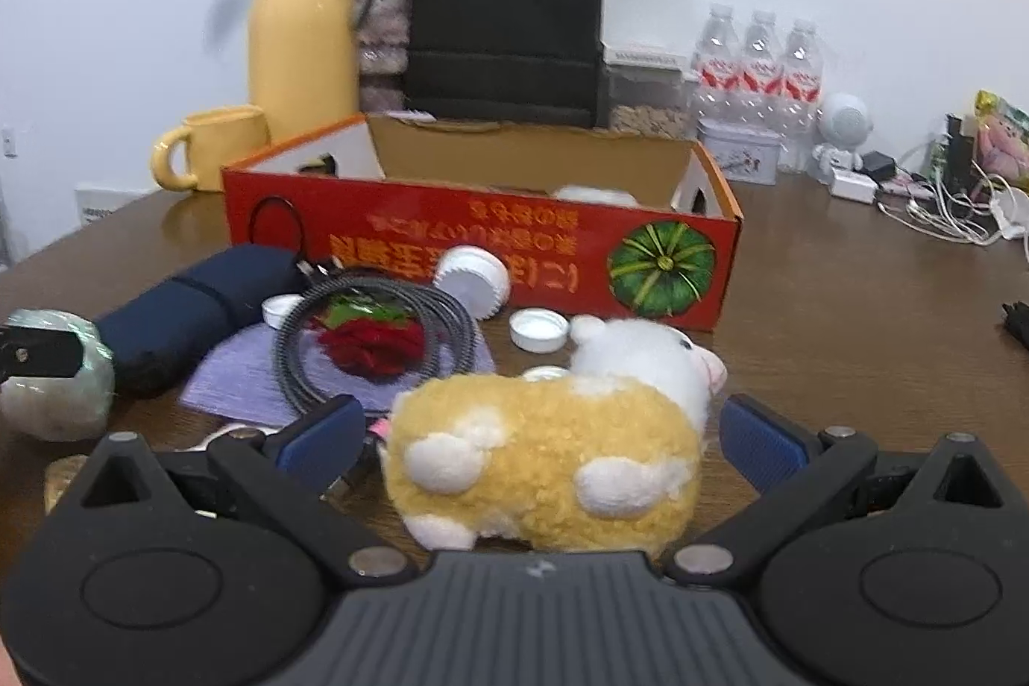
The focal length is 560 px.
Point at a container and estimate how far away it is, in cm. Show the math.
Location: (646, 89)
Opposite edges: (606, 91), (689, 93)
Apparent span = sqrt((689 - 606)**2 + (93 - 91)**2) = 83 px
True span ~ 10.3 cm
Distance from the camera = focal length * true span / apparent span = 560 * 10.3 / 83 = 69.5 cm
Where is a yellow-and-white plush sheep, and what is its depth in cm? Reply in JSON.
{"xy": [588, 459], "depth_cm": 13.2}
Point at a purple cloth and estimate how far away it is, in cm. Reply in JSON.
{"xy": [232, 385], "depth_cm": 20.9}
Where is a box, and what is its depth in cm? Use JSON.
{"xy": [414, 190], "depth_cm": 30.2}
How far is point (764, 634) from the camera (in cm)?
4.3
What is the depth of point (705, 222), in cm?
28.5
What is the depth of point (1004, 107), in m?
0.637
